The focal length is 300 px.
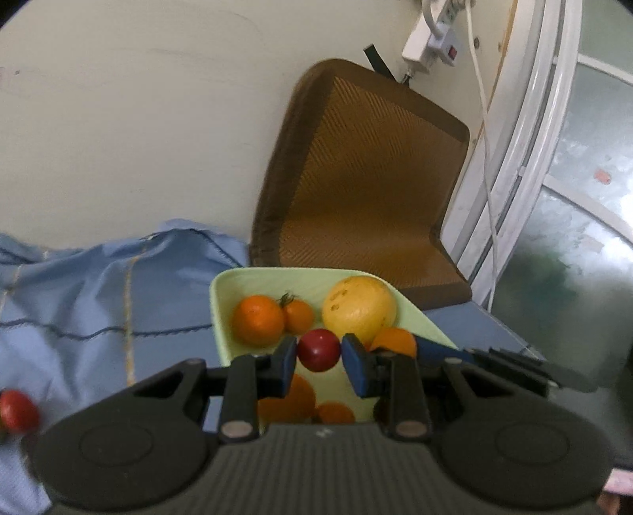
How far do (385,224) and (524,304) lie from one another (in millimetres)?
319

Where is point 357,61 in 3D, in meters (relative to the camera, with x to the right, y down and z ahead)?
(0.039, -0.253, 0.287)

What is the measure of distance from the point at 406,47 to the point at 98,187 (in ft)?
1.291

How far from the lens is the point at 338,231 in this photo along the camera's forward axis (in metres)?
0.394

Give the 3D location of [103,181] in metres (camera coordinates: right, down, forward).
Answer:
(-0.222, -0.090, 0.223)

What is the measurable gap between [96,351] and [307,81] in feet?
1.015

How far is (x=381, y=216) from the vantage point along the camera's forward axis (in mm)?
422

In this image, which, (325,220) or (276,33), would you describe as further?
(325,220)

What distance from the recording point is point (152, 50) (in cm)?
17.8

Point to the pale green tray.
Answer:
(221,293)

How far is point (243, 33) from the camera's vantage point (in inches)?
8.31

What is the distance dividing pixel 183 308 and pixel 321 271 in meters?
0.133

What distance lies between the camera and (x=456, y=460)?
0.045 meters

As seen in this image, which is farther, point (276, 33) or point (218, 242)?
point (218, 242)

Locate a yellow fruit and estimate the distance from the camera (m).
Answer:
(359,309), 0.232 m

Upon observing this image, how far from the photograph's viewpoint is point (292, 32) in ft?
0.763

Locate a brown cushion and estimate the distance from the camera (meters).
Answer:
(368, 166), 0.355 meters

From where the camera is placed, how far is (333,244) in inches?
15.54

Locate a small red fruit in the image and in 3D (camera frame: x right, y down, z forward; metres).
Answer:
[318, 349], at (-0.003, 0.039, 0.145)

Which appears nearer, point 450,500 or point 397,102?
point 450,500

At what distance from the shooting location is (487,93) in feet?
1.393
